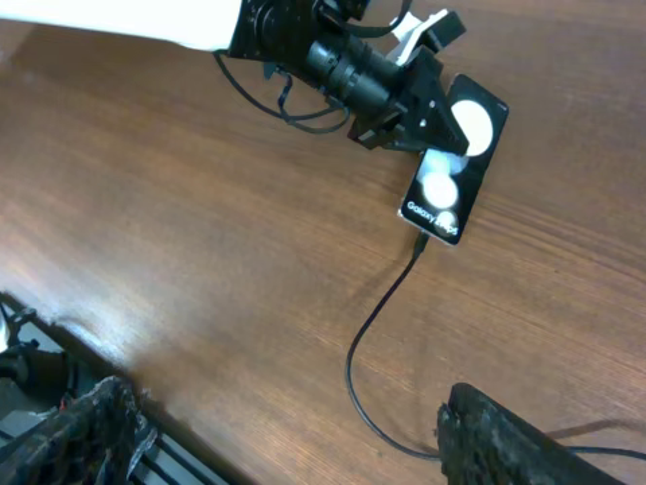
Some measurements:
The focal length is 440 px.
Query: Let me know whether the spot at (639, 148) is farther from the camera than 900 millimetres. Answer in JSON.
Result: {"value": false}
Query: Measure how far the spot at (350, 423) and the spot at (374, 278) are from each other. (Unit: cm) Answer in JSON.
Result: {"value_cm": 13.9}
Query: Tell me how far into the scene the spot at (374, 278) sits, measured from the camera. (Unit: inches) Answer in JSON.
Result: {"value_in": 17.5}
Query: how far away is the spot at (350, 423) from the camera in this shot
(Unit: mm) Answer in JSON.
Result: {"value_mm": 398}
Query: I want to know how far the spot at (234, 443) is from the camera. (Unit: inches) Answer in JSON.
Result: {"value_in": 16.3}
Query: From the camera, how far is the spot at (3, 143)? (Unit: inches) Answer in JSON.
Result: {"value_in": 26.9}
